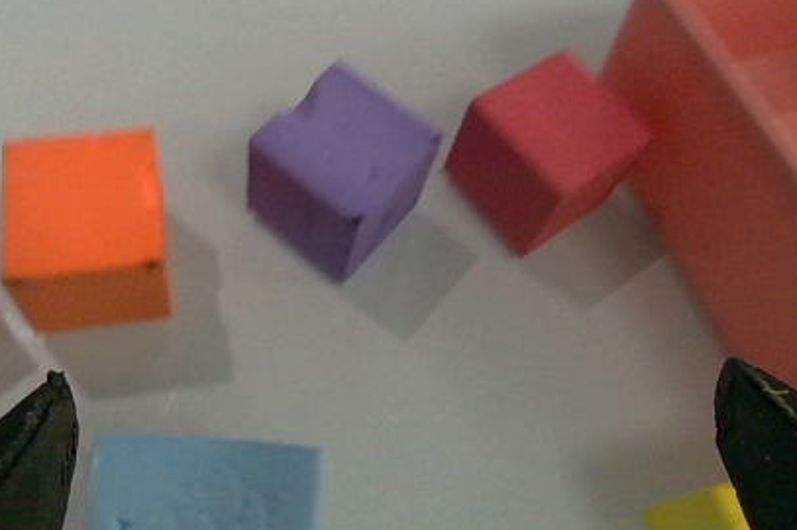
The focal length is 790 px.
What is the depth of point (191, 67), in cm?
41.3
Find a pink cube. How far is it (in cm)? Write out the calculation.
Pixel: (546, 144)
Edge pixels: (475, 204), (609, 88)
Span in the image = √((609 − 475)² + (204 − 88)²) = 177 px
Actual span ≈ 7.9 cm
Distance = focal length × actual span / span in the image = 790 × 7.9 / 177 = 35.3 cm
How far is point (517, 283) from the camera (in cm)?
36.8
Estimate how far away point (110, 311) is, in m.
0.322
